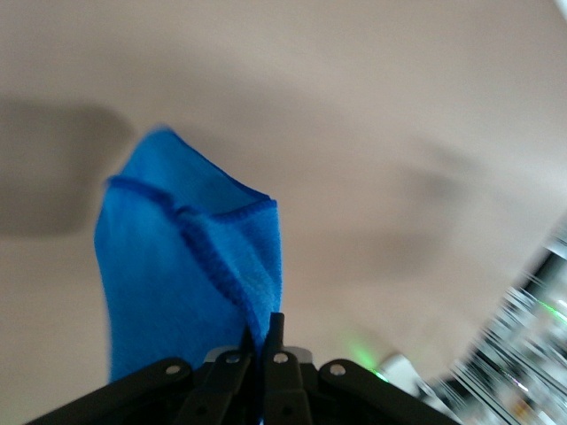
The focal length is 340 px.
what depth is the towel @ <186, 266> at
The depth is 22.8 centimeters.

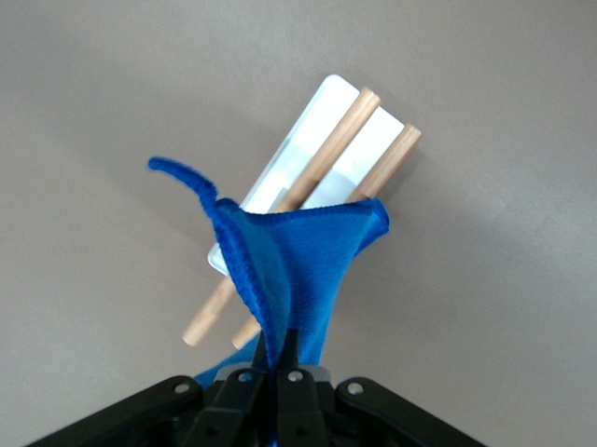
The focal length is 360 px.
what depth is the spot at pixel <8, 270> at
The depth is 43.8 centimeters.

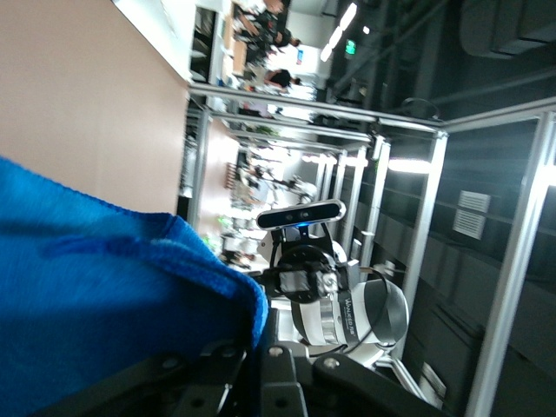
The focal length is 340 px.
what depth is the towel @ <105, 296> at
The depth is 18.0 centimeters.

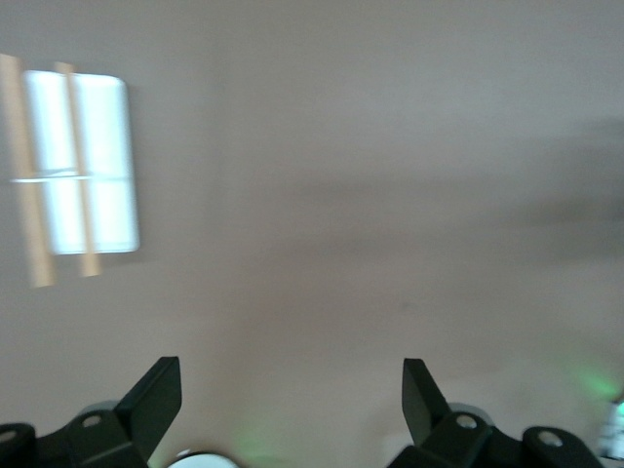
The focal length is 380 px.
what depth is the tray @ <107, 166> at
The depth is 52.0 centimeters.

